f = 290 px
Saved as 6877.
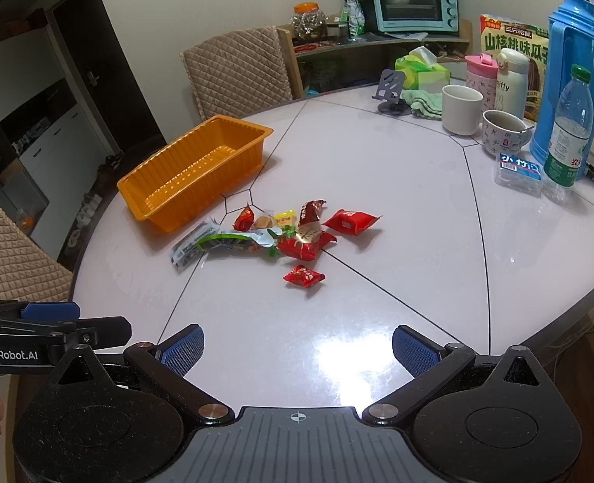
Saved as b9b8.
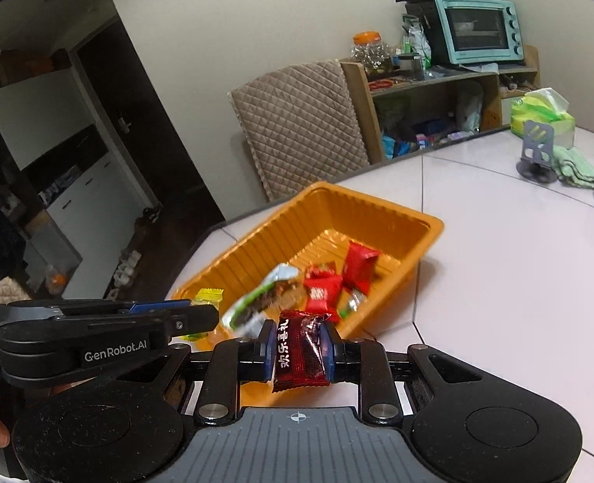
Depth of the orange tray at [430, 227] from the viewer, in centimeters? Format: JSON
{"result_cm": 29.0}
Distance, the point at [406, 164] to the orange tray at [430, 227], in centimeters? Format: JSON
{"result_cm": 29.3}
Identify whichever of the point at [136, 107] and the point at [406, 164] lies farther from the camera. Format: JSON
{"result": "point at [136, 107]"}
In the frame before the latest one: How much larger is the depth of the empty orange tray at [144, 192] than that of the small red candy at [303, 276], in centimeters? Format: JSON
{"result_cm": 22.4}
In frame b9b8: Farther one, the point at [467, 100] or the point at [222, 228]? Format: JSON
{"result": "point at [467, 100]"}
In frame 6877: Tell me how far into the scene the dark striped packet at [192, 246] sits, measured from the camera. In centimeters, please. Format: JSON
{"result_cm": 39.6}
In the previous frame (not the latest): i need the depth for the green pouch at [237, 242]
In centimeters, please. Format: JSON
{"result_cm": 38.0}
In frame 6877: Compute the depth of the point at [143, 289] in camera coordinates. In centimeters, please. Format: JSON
{"result_cm": 39.6}
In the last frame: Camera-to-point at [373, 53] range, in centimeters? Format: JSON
{"result_cm": 93.5}
